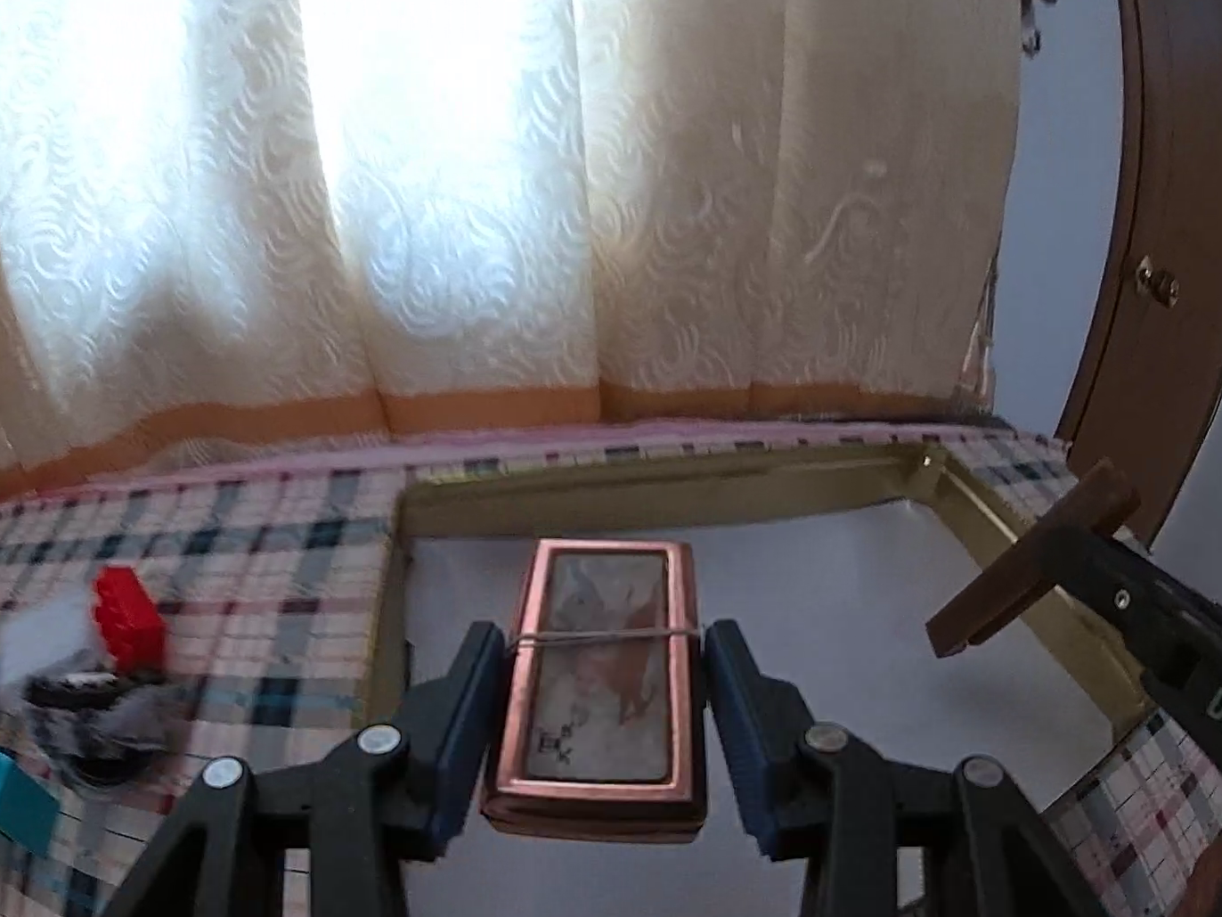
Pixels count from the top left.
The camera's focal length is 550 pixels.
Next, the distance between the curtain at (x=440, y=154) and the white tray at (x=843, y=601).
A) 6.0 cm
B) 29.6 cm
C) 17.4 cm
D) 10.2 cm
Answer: B
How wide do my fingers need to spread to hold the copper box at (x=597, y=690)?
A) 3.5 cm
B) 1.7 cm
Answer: A
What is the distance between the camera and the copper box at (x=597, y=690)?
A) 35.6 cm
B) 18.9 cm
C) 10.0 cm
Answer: C
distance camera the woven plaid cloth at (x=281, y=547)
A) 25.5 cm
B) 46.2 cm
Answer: A
